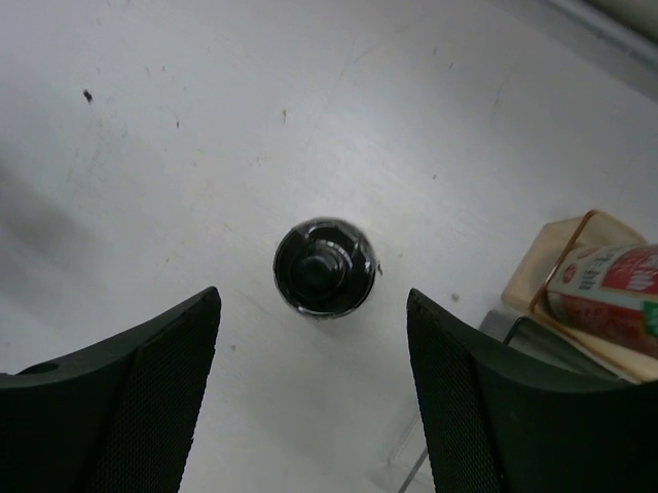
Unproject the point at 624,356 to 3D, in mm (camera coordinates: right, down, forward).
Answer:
(236, 83, 318)

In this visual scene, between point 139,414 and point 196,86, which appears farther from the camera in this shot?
point 196,86

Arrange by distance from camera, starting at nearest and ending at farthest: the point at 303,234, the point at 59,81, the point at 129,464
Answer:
the point at 129,464 < the point at 303,234 < the point at 59,81

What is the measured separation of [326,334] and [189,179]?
17.5 centimetres

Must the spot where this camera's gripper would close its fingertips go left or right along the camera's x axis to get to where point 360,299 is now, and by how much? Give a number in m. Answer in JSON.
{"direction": "right", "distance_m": 0.024}

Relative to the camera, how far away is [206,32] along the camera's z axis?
341mm

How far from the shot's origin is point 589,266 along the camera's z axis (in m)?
0.249

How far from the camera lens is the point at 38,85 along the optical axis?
352 millimetres

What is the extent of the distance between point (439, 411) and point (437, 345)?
17 millimetres

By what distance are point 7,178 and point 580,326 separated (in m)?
0.475

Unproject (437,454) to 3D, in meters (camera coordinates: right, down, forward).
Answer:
(0.029, 0.054, 0.106)

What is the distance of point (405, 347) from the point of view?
0.331 metres

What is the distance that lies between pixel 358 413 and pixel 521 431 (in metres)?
0.293

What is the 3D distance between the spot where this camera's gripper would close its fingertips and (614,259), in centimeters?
19.2

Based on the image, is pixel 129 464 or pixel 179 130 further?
pixel 179 130

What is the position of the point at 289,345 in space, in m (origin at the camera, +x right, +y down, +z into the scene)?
(-0.033, 0.078, 0.337)

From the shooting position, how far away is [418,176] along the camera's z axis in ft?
1.080

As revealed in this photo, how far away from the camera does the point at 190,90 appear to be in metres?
0.342

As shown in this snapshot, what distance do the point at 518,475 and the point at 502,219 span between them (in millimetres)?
288

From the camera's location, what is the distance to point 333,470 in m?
0.335

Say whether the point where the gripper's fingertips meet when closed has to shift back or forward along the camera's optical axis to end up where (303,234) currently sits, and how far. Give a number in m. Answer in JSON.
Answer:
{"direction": "forward", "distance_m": 0.074}

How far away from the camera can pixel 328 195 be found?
1.097 feet

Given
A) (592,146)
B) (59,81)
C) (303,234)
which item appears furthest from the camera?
(59,81)

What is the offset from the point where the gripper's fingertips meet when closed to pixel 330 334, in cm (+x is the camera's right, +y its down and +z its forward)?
(0.7, 5.1, 18.5)

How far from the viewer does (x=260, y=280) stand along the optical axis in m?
0.339

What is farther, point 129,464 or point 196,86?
point 196,86

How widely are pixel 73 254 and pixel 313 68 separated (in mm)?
263
